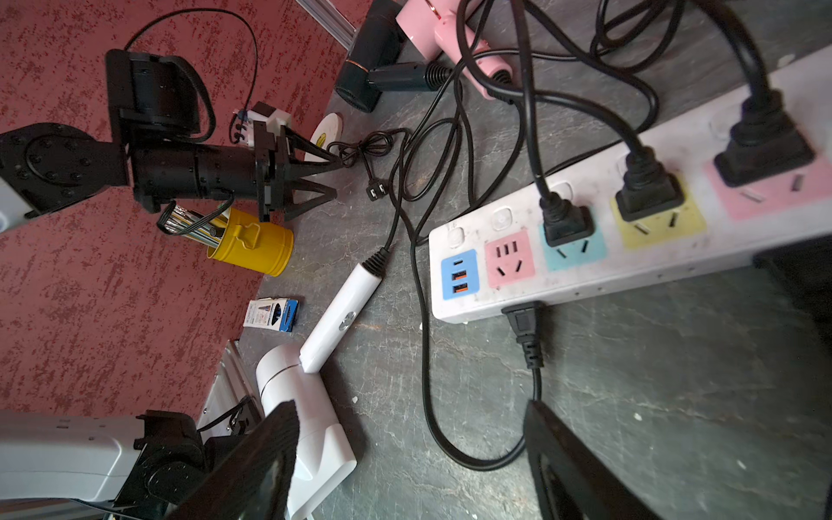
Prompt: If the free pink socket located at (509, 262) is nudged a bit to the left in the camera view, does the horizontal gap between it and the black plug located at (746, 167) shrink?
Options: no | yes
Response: no

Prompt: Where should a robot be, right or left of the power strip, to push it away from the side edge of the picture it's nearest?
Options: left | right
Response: right

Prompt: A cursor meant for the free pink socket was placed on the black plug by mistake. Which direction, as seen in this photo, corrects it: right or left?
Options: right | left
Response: left

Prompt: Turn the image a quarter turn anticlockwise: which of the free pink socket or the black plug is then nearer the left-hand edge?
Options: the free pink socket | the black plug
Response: the black plug

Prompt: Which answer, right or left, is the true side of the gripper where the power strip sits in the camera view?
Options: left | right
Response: right

